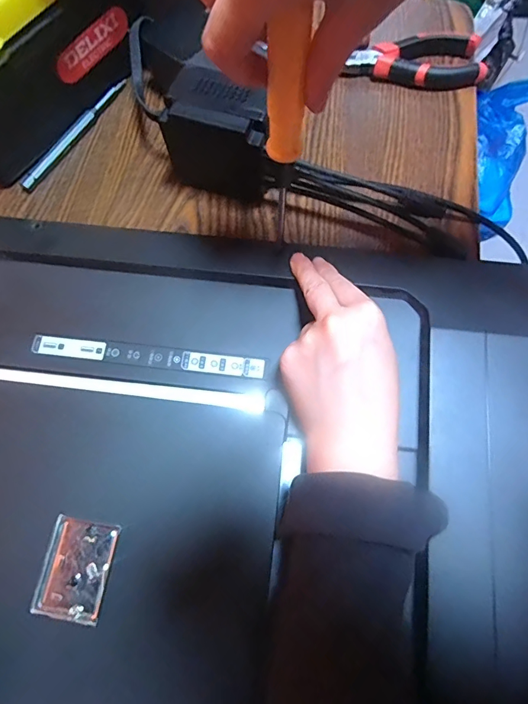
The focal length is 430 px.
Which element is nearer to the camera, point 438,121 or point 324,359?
point 324,359

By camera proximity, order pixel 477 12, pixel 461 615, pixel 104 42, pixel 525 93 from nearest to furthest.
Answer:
pixel 461 615 < pixel 104 42 < pixel 525 93 < pixel 477 12

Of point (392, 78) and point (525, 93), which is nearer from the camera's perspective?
point (392, 78)

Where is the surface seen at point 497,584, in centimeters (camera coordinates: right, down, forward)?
(12.9, 12.9, 23.9)

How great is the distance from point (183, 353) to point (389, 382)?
13.8 centimetres

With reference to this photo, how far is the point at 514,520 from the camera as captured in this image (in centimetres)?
24.8

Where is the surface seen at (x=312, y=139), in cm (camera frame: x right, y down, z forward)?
(4.3, -18.6, 37.8)

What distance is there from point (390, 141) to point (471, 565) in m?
0.329

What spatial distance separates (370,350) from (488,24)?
1.255 metres

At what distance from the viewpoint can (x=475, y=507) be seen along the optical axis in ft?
0.828

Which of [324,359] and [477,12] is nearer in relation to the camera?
[324,359]

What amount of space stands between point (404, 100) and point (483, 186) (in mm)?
706

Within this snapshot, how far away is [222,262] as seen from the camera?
1.025 feet

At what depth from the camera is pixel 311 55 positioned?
18.6 centimetres

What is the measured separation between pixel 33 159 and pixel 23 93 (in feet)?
0.166

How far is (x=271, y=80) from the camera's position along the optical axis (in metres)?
0.200

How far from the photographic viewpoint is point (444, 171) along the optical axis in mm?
363

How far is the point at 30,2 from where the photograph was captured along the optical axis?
0.290 meters

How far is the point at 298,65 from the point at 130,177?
227 mm

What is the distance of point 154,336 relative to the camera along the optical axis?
0.994 feet

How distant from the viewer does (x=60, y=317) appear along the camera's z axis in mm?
307

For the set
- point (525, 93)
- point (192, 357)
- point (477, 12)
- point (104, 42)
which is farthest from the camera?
point (477, 12)

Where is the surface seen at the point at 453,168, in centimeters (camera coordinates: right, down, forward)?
(15.9, -15.5, 36.4)
